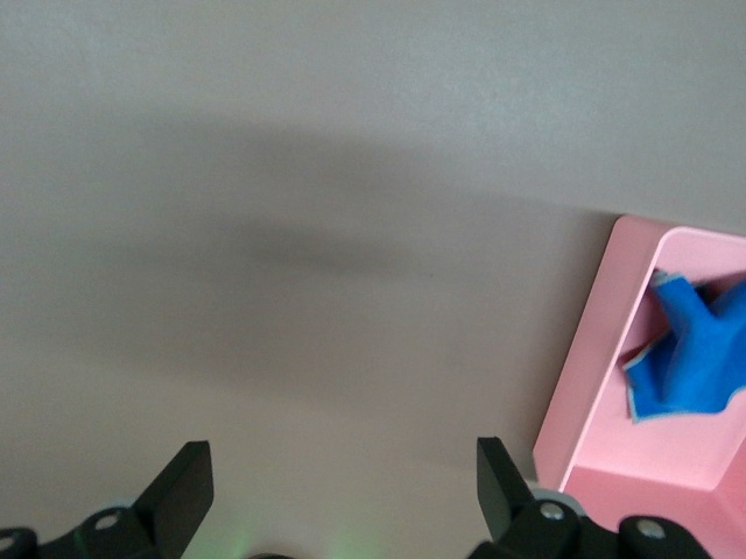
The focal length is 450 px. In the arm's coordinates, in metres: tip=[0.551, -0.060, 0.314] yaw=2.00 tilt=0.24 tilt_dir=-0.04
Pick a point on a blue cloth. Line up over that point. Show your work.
Blue cloth: pixel (690, 372)
Spot straight below the gripper: (395, 239)
Offset right in the picture: about 0.270 m
Offset up in the picture: about -0.103 m
Picture right, in the arm's axes = (cos(yaw), sin(yaw)) = (cos(2.00), sin(2.00)) = (-0.416, 0.909)
Picture up, in the arm's axes = (-sin(yaw), cos(yaw)) = (-0.909, -0.416)
Move = offset right * picture right + offset up * picture up = 0.270 * (-0.416, 0.909) + (-0.103) * (-0.909, -0.416) = (-0.019, 0.288) m
New position = tip + move = (0.551, -0.060) + (-0.019, 0.288) = (0.532, 0.228) m
Distance to move = sqrt((-0.019)^2 + 0.288^2) = 0.289 m
Lined up to begin with (within 0.02 m)? 0.289 >= 0.02, so no
